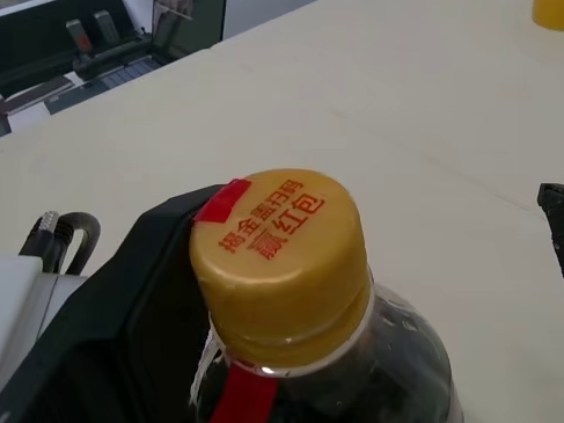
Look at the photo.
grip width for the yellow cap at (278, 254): 26 millimetres
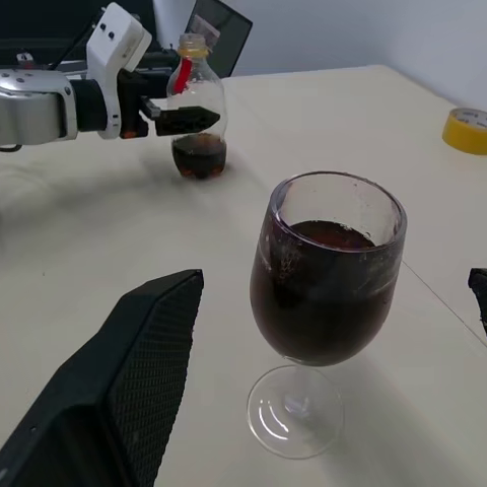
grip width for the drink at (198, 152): 59 millimetres
